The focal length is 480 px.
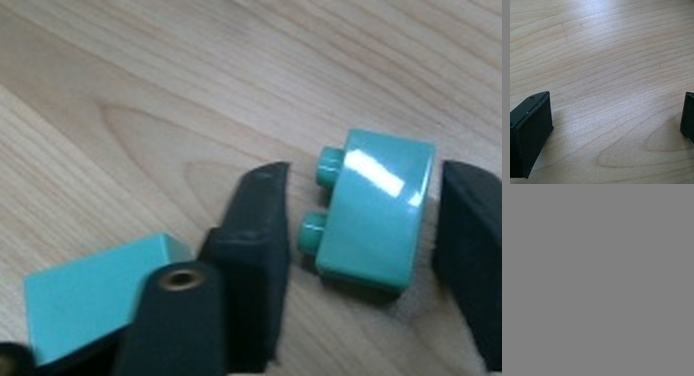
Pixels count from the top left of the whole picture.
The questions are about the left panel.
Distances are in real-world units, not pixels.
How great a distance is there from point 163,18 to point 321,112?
5.6 cm

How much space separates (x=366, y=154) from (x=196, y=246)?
4.8 centimetres

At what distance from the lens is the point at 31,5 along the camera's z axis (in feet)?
0.51

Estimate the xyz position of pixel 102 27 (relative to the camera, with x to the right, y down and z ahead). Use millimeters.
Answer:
(-43, -47, 146)

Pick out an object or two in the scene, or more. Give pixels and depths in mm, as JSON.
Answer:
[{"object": "teal block", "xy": [377, 208], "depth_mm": 98}]

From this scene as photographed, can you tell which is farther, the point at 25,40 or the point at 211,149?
the point at 25,40

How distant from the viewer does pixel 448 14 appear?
0.406ft

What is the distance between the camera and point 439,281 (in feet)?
0.34

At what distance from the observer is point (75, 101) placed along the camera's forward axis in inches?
5.49

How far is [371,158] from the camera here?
0.10m

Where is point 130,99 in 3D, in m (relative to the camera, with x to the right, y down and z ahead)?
(-0.032, -0.024, 0.136)

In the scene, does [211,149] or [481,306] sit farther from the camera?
[211,149]

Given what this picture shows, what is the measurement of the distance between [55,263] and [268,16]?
0.09 meters

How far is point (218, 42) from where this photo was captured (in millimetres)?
136

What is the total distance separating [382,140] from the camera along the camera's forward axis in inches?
3.66

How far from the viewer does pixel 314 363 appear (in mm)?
104

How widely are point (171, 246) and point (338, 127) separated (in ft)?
0.16

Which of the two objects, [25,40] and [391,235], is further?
[25,40]
